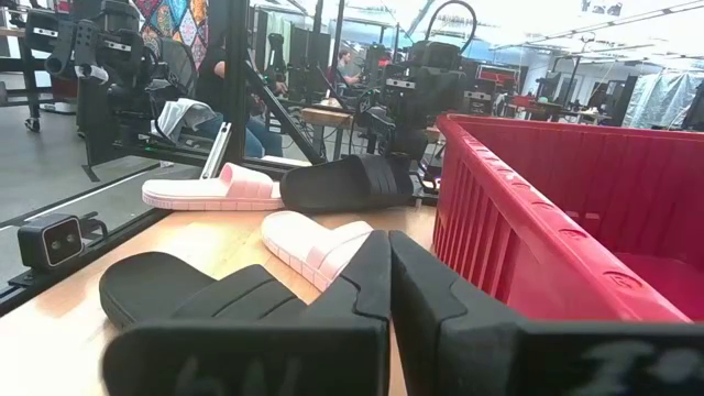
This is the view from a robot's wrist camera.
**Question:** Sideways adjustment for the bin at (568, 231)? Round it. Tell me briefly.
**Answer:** 0.07 m to the right, roughly.

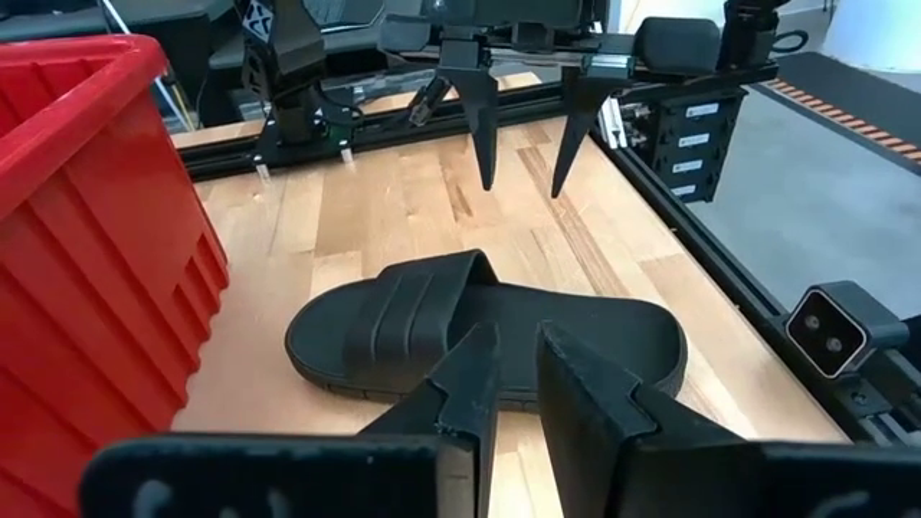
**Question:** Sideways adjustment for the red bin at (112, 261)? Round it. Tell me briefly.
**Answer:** 0.22 m to the left, roughly.

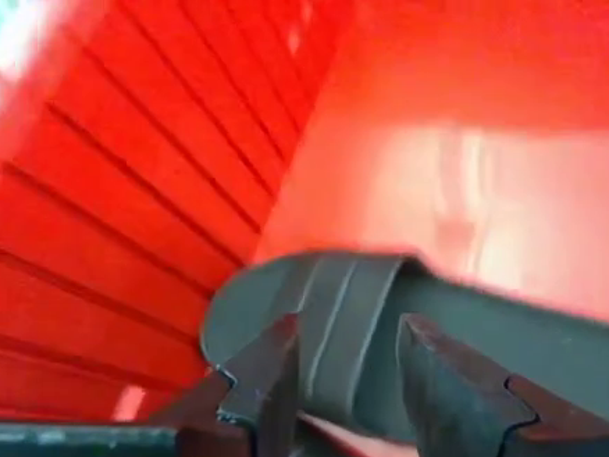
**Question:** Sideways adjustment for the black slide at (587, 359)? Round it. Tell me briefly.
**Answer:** 0.12 m to the right, roughly.

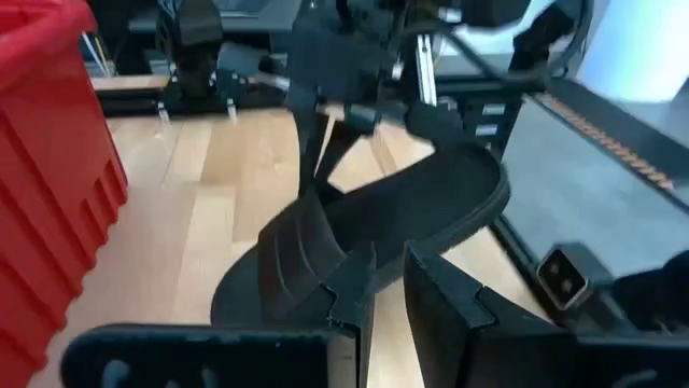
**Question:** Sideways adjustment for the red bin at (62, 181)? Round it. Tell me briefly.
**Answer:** 0.25 m to the left, roughly.

